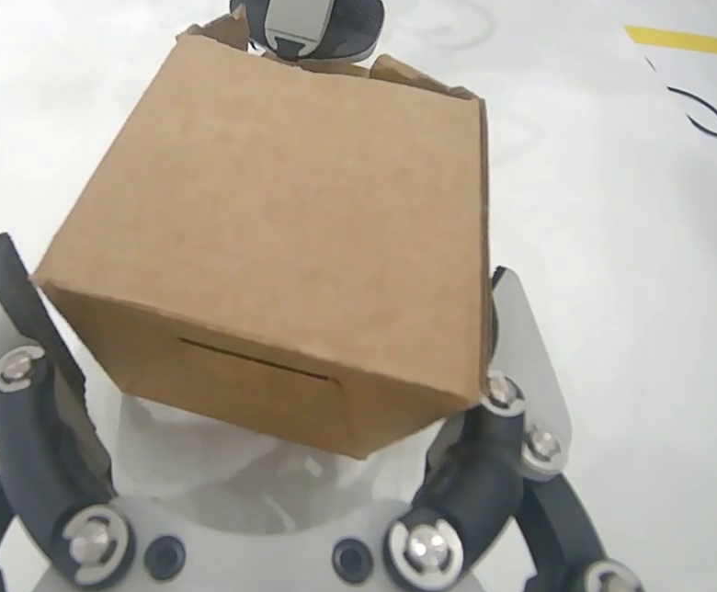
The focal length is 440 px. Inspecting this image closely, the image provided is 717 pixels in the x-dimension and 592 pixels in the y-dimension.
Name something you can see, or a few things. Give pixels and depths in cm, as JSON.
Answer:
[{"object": "carton", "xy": [288, 216], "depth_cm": 8.2}]

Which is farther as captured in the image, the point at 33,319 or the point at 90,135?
the point at 90,135

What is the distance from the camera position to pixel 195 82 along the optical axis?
9.7 cm

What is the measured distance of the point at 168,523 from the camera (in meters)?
0.06

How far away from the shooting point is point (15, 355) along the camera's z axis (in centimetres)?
7.0

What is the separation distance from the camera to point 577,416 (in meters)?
0.17

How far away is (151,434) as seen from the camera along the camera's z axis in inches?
5.26

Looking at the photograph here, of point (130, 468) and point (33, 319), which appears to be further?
point (130, 468)

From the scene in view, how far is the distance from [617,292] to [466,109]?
0.429ft

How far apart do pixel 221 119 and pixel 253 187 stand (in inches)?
0.88

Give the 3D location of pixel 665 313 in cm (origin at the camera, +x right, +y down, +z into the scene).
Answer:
(12.5, 0.6, 20.7)

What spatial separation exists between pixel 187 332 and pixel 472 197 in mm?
65

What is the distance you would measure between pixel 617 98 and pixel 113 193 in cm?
30.0

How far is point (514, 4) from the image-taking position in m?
0.31

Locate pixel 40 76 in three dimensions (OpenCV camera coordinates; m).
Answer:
(-0.163, -0.114, 0.189)

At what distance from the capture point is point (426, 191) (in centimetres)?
9.6

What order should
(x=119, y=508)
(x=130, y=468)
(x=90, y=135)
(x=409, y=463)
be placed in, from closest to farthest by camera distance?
(x=119, y=508), (x=130, y=468), (x=409, y=463), (x=90, y=135)

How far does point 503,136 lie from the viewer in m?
0.24
